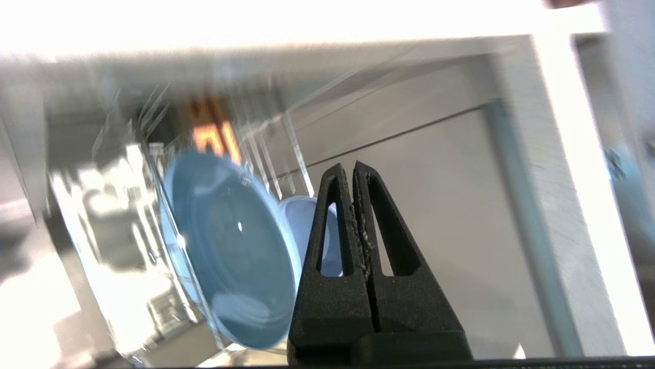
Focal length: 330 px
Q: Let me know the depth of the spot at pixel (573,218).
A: 0.29 m.
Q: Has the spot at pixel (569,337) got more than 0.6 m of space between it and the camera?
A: No.
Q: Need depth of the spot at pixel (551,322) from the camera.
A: 0.34 m.
